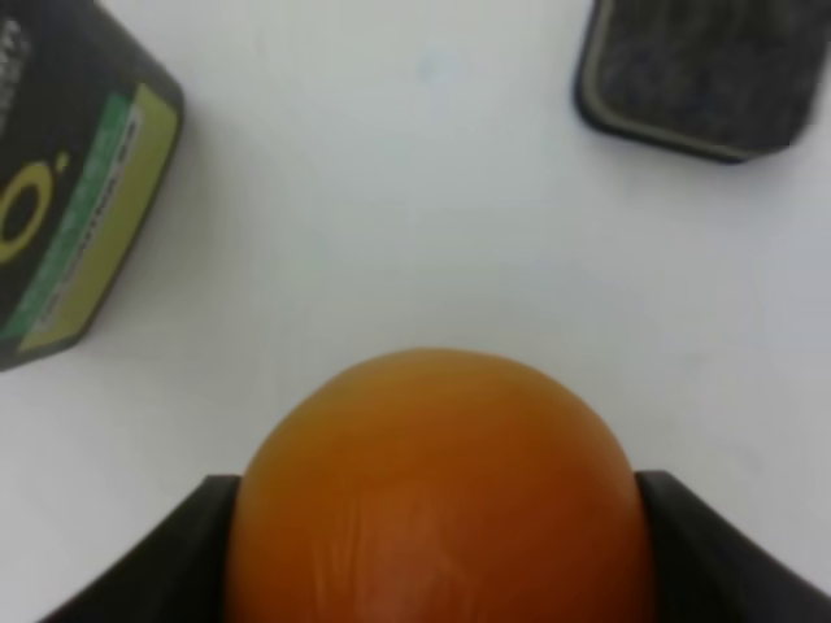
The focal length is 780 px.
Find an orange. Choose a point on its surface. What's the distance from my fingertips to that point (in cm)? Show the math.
Where the fingertips would meet: at (444, 517), depth ≈ 12.0 cm
Orange: at (443, 487), depth ≈ 8.7 cm
Ahead = object depth − fingertip depth = 8.7 − 12.0 = -3.3 cm
Right of the fingertips ≈ -0.1 cm
Down from the fingertips ≈ -1.2 cm
Straight-line distance = √(ahead² + right² + down²) = √((-3.3)² + (-0.1)² + (-1.2)²) = 3.5 cm
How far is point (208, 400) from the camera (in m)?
0.179
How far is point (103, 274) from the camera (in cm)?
15.3
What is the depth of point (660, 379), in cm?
18.9
